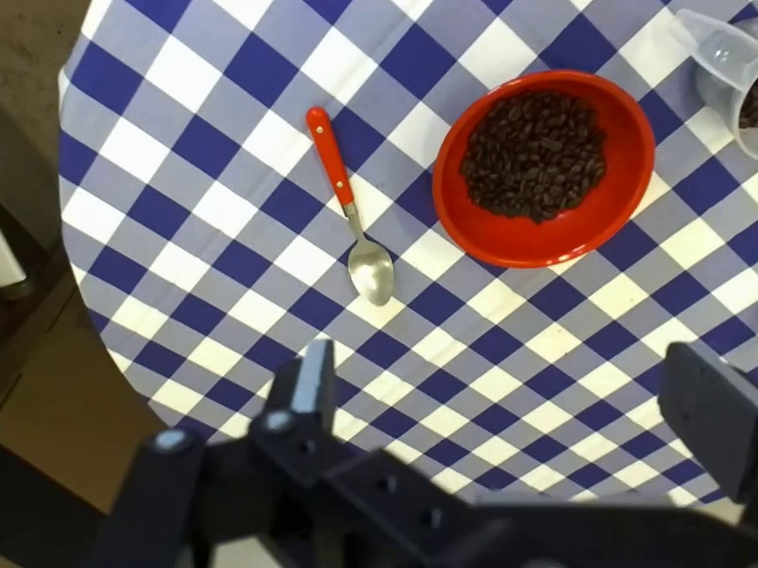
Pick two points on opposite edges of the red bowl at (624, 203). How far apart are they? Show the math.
Real size: about 16.1 cm
Opposite edges: (446, 231), (640, 108)
Apparent size = sqrt((640 - 446)^2 + (231 - 108)^2) = 230 px
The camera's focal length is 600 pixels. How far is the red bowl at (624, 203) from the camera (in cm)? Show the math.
Depth = focal length * real size / apparent size = 600 * 16.1 / 230 = 42.0 cm
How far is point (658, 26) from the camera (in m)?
0.431
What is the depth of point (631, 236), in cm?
53.6
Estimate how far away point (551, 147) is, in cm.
46.8
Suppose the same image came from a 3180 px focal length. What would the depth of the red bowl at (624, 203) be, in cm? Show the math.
Depth = focal length * real size / apparent size = 3180 * 16.1 / 230 = 222.6 cm
